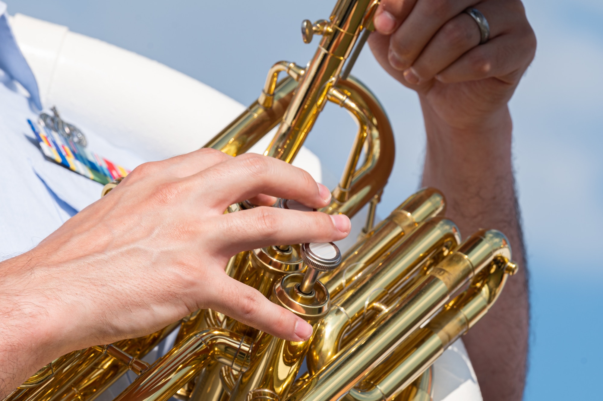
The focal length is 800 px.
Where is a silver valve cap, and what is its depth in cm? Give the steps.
Pixel: (321, 255)
Edges: (301, 251), (340, 260)
Size in the image = √((340 − 301)² + (260 − 251)²) = 40 px
True size ≈ 2.4 cm
Distance = focal length × true size / size in the image = 800 × 2.4 / 40 = 48.0 cm
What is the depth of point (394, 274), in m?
0.605
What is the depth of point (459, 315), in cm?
59.7
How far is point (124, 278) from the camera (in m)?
0.449
